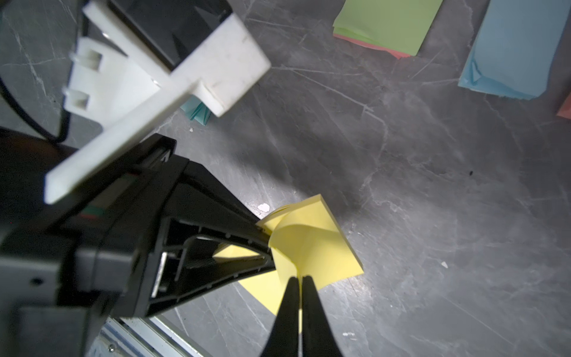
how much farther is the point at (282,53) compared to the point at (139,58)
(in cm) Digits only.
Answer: 13.2
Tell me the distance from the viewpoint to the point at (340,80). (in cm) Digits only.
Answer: 18.9
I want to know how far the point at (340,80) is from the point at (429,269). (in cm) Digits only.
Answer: 18.2
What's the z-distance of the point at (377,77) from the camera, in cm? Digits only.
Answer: 18.2
